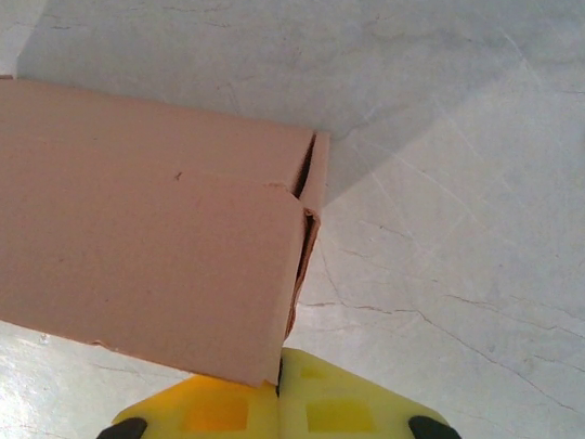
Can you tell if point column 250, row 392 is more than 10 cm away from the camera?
nope
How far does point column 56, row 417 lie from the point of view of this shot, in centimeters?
25.4 cm, roughly.
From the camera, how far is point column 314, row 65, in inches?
It's 7.0 in away.
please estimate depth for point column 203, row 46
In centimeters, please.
Somewhere near 17.9 cm.
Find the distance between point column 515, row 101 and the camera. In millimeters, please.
The camera is 174 mm from point column 515, row 101.
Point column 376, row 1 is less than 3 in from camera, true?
nope
